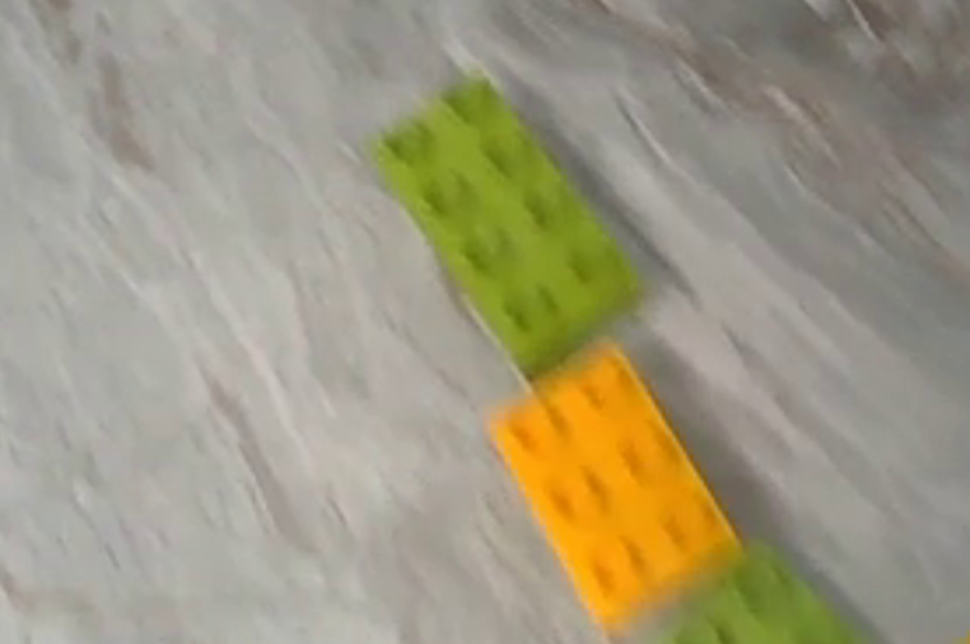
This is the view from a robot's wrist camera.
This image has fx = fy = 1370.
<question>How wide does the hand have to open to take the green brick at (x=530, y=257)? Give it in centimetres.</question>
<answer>3.1</answer>
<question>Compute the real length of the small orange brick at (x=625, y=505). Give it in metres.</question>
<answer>0.049</answer>
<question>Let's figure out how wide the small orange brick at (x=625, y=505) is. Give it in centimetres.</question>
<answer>3.1</answer>
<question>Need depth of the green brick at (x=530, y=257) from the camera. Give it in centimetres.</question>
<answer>28.9</answer>
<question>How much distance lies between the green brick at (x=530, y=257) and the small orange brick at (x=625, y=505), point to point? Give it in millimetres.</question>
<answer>56</answer>
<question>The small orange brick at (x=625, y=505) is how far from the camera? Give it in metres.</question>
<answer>0.267</answer>
